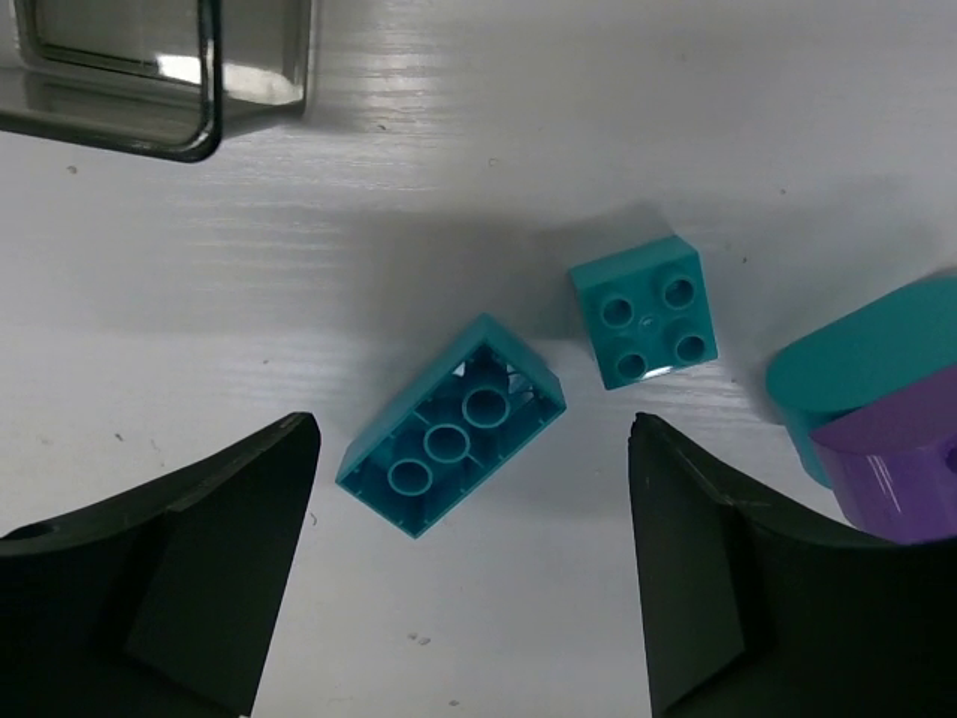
1. If the image were mirrored left to right before planning, on which side, right or left, would the square teal brick near (643, 311) appear?
left
2. If a gripper meant to grasp the rightmost of the square teal brick near (643, 311) or the oblong teal brick near (446, 449) in the image slipped onto the other one, which did it end up grasping?
the oblong teal brick
3. Is it false that the dark grey container near (165, 68) sits right of the photo's centre?
yes
4. Would the dark grey container near (165, 68) have to move rightward in the picture to reach its centre?
yes
